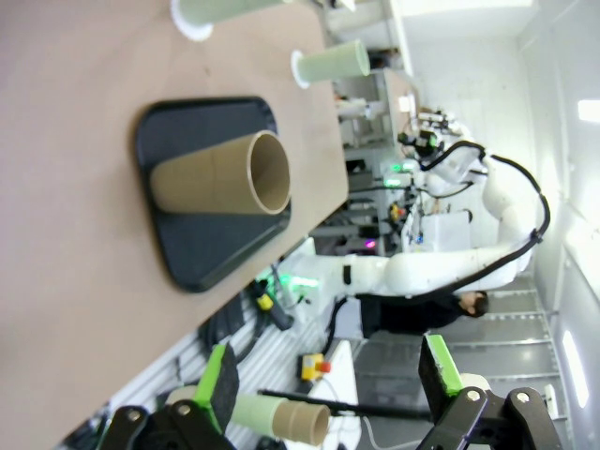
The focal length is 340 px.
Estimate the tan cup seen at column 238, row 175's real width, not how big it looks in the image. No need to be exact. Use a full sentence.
The width across the tan cup seen at column 238, row 175 works out to 72mm.
